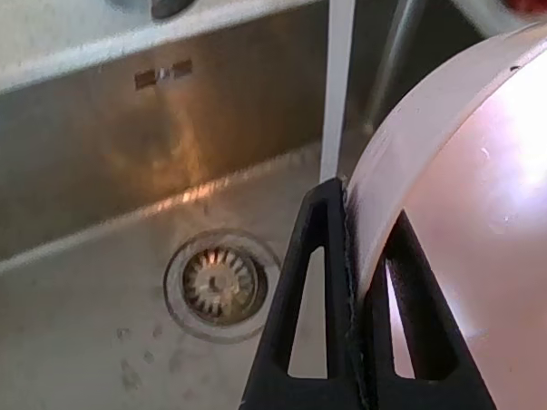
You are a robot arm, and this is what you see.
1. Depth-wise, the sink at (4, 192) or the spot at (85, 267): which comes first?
The sink at (4, 192).
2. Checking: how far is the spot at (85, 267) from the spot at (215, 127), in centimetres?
I get 18.4 cm.
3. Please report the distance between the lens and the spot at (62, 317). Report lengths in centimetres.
I'd estimate 53.9 cm.
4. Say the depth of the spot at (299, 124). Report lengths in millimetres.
It's about 619 mm away.
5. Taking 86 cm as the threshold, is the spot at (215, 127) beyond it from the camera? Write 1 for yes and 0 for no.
0
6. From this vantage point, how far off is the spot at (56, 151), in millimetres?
I'd estimate 481 mm.
